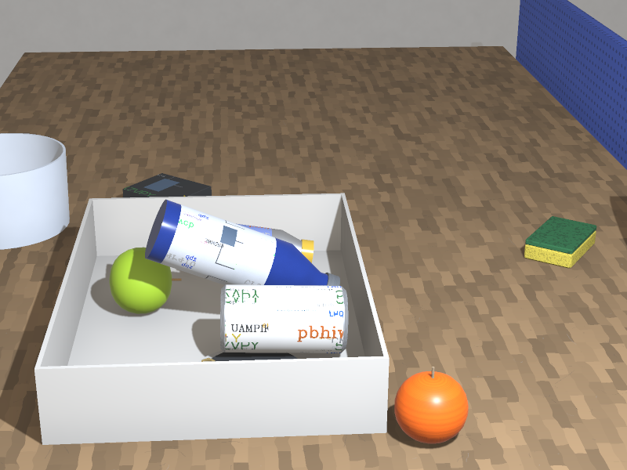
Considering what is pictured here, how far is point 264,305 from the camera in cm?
105.8

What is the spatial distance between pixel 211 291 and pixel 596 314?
422mm

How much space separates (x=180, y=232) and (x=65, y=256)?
30.2 centimetres

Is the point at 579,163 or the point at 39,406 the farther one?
the point at 579,163

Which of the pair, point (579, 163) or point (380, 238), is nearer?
point (380, 238)

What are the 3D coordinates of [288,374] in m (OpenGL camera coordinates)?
(-0.021, -0.120, -0.953)

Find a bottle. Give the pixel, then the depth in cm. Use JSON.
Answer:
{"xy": [227, 251], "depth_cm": 109.4}

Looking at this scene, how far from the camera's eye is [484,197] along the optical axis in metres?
1.519

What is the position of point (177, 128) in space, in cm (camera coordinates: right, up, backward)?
(-22.0, 17.2, -179.9)

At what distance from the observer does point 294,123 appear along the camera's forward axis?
1.829 meters

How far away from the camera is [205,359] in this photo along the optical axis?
3.485 ft

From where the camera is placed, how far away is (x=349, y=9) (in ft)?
13.204

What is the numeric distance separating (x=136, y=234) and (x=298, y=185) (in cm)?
31.4

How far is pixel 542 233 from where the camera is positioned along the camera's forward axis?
1.339m

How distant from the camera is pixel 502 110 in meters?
1.901

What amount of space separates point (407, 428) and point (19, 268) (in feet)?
1.849

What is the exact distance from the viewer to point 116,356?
1101 millimetres

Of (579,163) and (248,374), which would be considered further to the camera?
(579,163)
